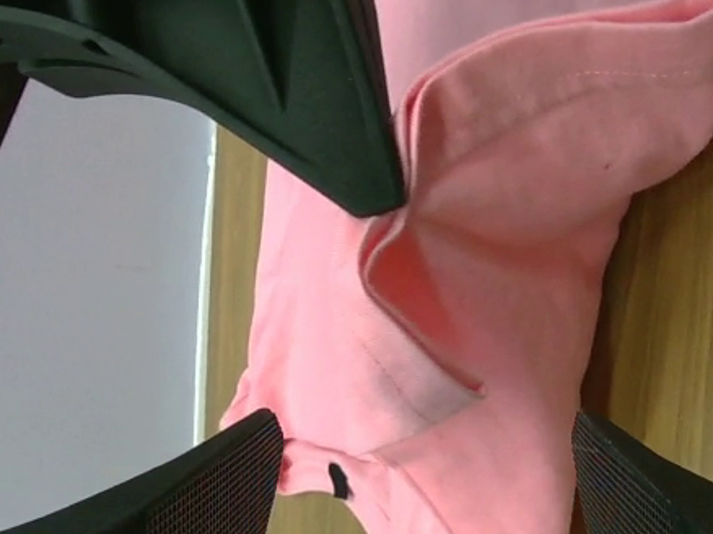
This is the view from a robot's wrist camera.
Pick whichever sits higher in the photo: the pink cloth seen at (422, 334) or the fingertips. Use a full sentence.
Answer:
In the photo, the pink cloth seen at (422, 334) appears higher than the fingertips.
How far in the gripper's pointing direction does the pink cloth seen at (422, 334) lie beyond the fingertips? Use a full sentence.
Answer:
For the fingertips to be even with the pink cloth seen at (422, 334), the arm must advance 21 millimeters.
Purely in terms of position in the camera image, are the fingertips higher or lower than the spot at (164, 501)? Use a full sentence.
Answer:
In the camera image, the fingertips appear higher than the spot at (164, 501).
